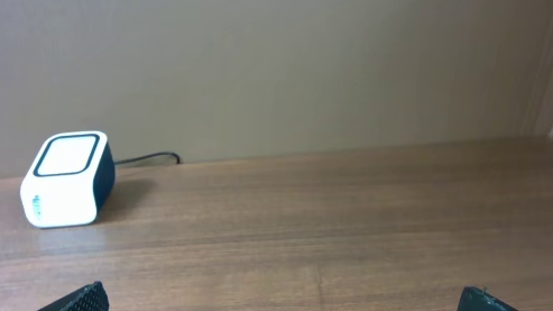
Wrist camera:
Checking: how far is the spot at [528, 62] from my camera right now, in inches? 24.2 inches.
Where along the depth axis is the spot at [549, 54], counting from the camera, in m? 0.611 meters.
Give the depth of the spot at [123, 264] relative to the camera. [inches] 15.4 inches.
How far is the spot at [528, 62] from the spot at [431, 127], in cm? 19.0 centimeters.
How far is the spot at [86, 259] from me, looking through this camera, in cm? 40.2 centimeters.
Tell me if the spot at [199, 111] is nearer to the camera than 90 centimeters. Yes.
